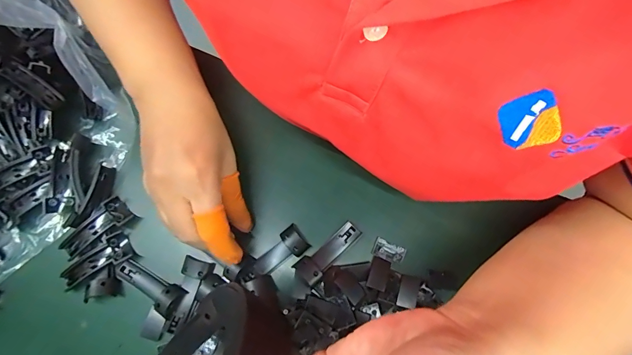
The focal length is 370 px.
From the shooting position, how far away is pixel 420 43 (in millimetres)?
176

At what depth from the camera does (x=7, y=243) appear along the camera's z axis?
0.329 metres

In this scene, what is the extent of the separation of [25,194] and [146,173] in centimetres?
14.6

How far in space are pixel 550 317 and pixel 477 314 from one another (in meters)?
0.029

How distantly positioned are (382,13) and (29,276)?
0.346m

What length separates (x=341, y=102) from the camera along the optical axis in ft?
0.693

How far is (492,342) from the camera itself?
150 mm

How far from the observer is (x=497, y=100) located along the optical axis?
17.2 centimetres

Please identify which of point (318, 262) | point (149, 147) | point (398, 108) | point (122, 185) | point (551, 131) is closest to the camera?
point (551, 131)

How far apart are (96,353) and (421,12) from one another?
344 millimetres

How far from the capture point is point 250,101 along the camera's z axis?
1.147 feet

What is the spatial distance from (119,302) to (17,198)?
0.127 meters

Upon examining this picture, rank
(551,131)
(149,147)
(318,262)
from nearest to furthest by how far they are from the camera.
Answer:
(551,131)
(149,147)
(318,262)

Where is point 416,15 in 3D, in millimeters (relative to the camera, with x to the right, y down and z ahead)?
(42, -67, 155)

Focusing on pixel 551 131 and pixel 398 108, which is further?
pixel 398 108

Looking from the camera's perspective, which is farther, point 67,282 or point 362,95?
point 67,282

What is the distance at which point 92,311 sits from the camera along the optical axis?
31.5 centimetres

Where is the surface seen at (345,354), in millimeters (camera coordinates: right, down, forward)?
(13, 80, 168)

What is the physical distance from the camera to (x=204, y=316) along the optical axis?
22.0 cm

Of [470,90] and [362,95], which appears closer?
[470,90]

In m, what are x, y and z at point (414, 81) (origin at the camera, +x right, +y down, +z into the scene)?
(0.049, -0.048, 0.186)

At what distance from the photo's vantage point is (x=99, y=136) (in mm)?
344

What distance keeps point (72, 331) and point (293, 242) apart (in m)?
0.199
